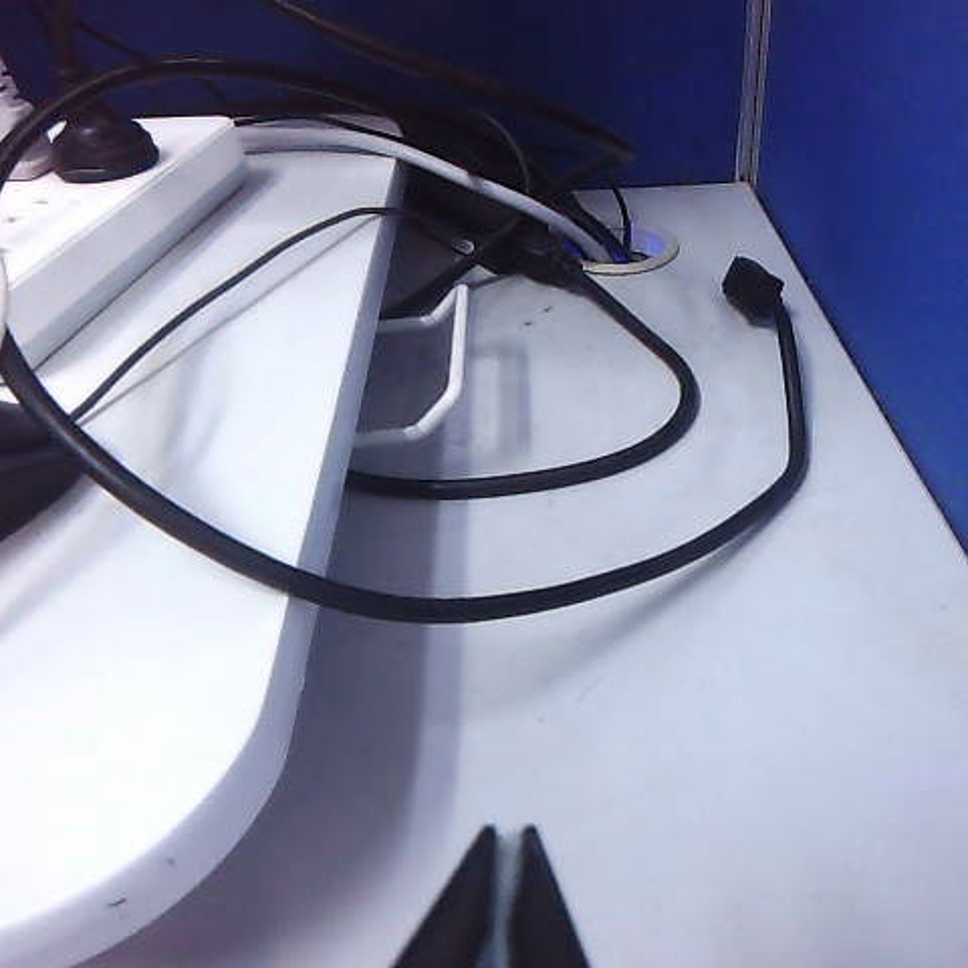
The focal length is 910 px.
### From the camera's view, if the gripper moved a little rightward, would the space between it and the black mouse @ (x=19, y=468) get smaller or larger?
Options: larger | smaller
larger

### From the wrist camera's view, on which side of the gripper, right or left, could another object sit while sharing the black mouse @ (x=19, y=468)'s side?
Options: right | left
left

